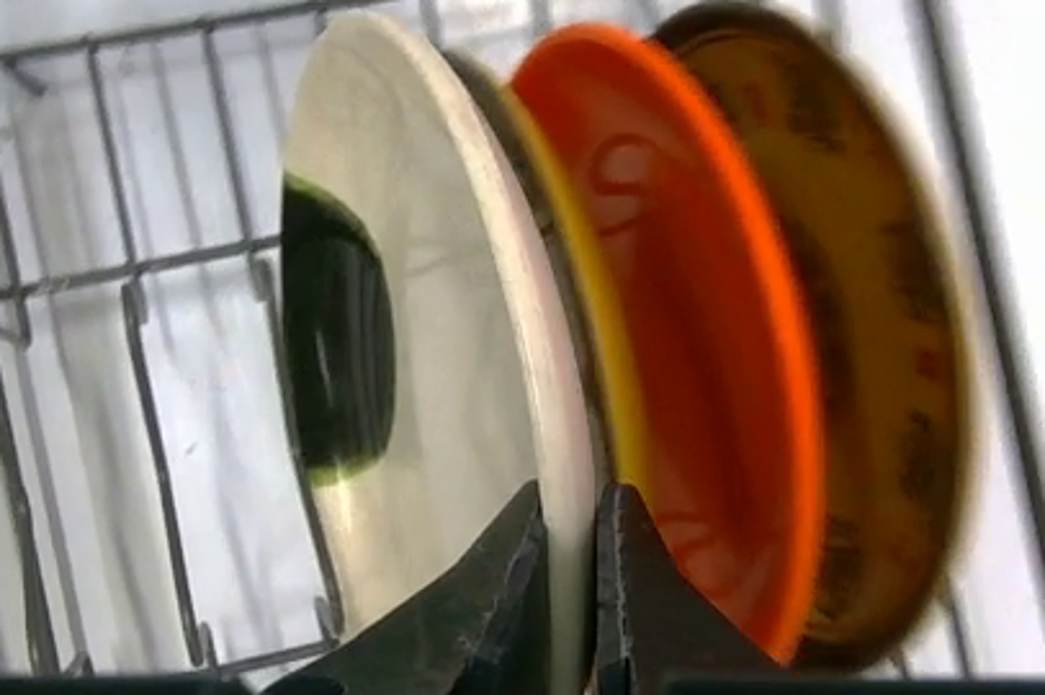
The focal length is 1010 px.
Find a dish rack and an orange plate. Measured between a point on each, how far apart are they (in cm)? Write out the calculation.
Dish rack: at (37, 462), depth ~ 28.1 cm
Orange plate: at (655, 163), depth ~ 19.3 cm
Difference across the image ~ 18.2 cm
Depth difference = 28.1 - 19.3 = 8.8 cm
Distance = sqrt(difference across the image**2 + depth difference**2) = sqrt(18.2**2 + 8.8**2) = 20.2 cm
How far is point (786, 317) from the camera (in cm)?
16.6
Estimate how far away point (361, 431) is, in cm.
21.9
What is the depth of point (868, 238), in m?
0.19
